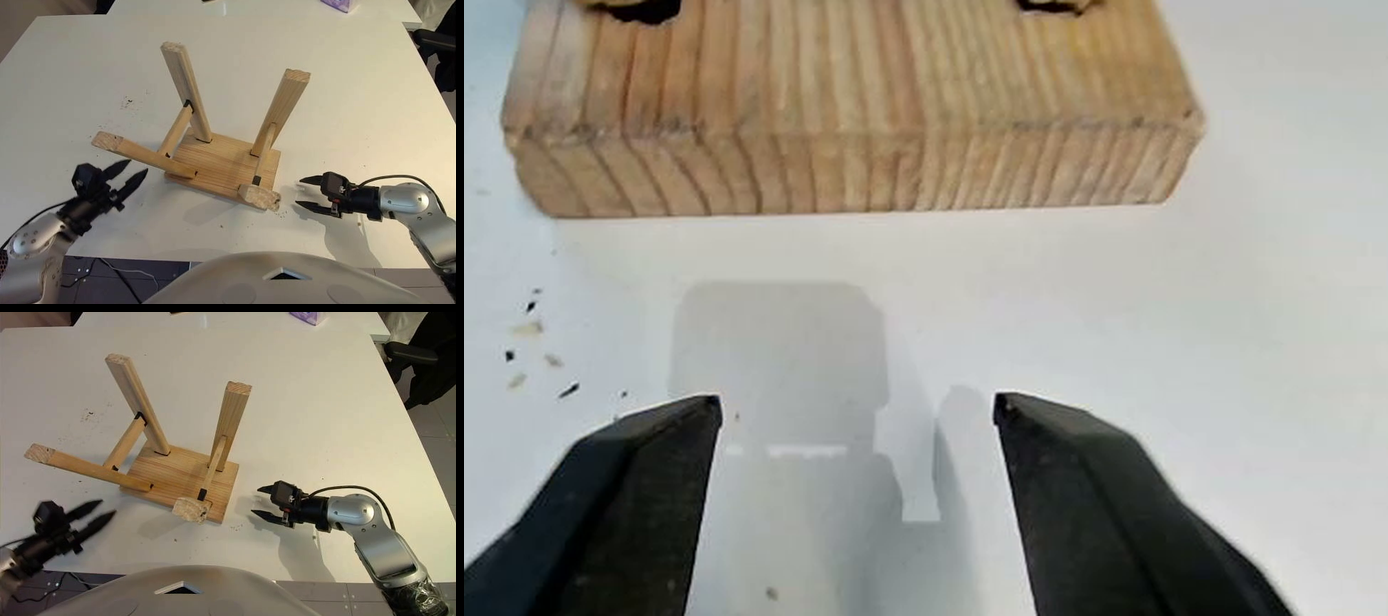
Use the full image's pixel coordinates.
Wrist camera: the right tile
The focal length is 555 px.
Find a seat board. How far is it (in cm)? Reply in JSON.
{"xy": [853, 77], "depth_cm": 13.2}
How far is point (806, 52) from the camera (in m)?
0.134
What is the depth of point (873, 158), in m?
0.132
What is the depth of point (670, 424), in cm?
8.3
